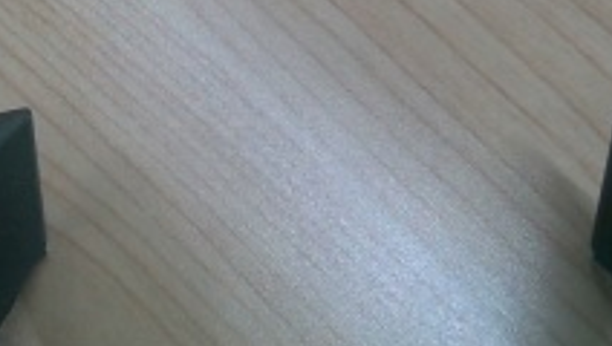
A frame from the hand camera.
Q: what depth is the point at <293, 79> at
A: 0.112 m
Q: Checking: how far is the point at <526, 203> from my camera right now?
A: 0.107 m
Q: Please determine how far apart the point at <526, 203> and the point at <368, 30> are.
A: 0.041 m
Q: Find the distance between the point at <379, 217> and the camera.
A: 0.104 m
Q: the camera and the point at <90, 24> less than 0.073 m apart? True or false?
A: false
